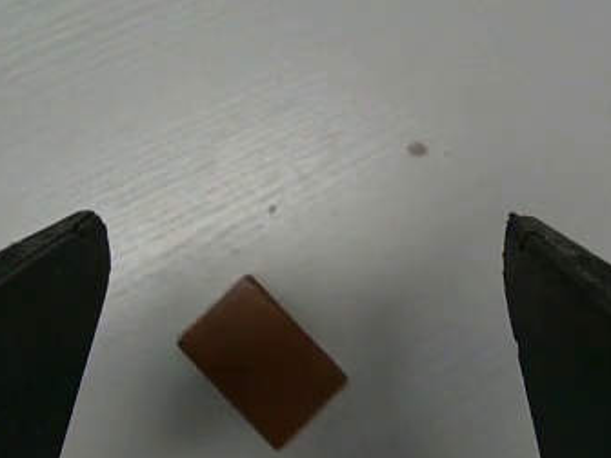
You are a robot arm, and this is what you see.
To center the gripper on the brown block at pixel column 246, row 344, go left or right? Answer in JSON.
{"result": "left"}
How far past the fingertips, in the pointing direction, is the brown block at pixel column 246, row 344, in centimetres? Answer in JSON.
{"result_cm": 0.8}
